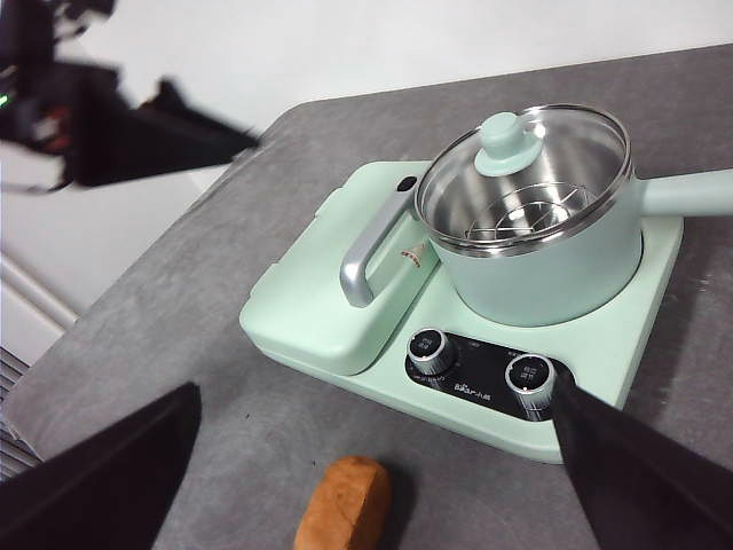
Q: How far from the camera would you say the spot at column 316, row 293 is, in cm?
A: 48.6 cm
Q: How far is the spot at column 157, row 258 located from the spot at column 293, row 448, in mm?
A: 542 mm
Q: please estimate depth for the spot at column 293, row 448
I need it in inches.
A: 19.2 in
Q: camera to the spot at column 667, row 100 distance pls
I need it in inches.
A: 23.5 in
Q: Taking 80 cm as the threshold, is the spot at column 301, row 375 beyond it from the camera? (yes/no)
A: no
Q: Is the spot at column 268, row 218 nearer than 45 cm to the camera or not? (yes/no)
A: no
